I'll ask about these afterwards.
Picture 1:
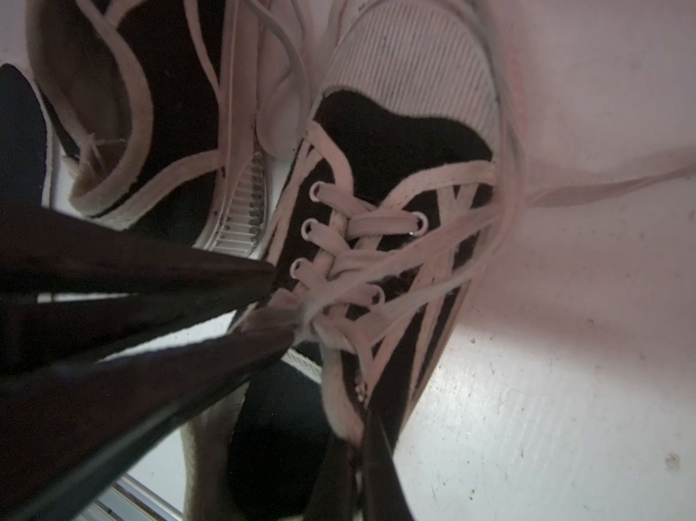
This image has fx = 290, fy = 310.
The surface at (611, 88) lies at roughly 11.8 cm from the camera.
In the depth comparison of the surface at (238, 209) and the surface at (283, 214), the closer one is the surface at (283, 214).
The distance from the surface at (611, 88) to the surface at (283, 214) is 15.1 cm.
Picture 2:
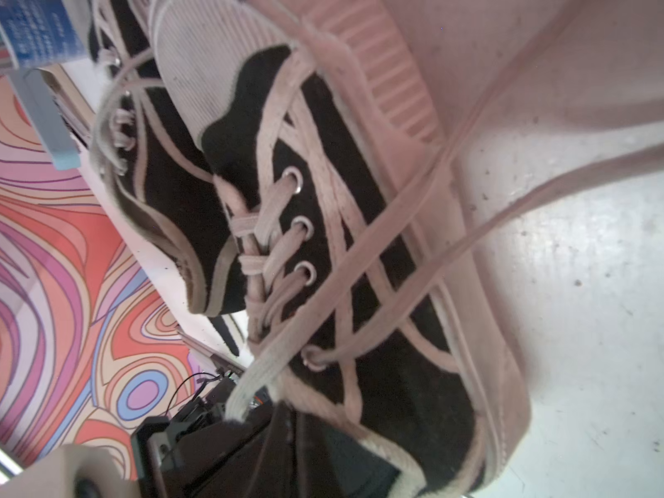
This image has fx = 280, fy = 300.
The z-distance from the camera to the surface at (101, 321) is 57.6 cm.
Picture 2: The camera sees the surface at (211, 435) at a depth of 14.5 cm.
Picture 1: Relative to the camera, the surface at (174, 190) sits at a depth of 14.4 cm.
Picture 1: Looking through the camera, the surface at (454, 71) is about 11.7 cm away.
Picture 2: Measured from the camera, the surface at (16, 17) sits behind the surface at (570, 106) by 6.5 cm.
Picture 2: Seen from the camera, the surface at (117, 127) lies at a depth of 14.3 cm.
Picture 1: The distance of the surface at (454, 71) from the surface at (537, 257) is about 8.6 cm.
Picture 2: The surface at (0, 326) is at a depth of 45.5 cm.
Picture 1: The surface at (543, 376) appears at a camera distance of 13.9 cm.
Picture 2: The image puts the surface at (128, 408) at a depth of 61.4 cm.
